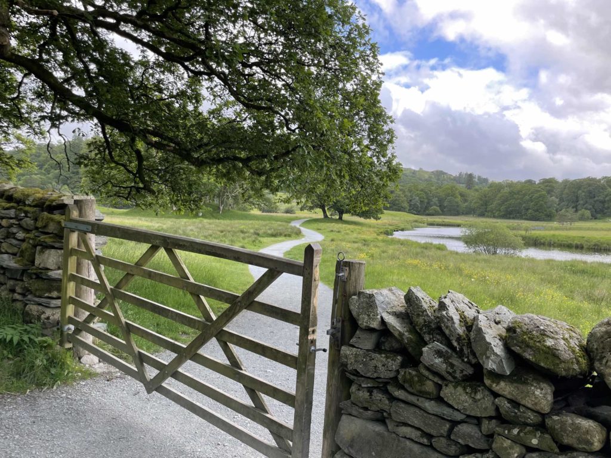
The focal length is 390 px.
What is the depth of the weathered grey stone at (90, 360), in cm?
527.3
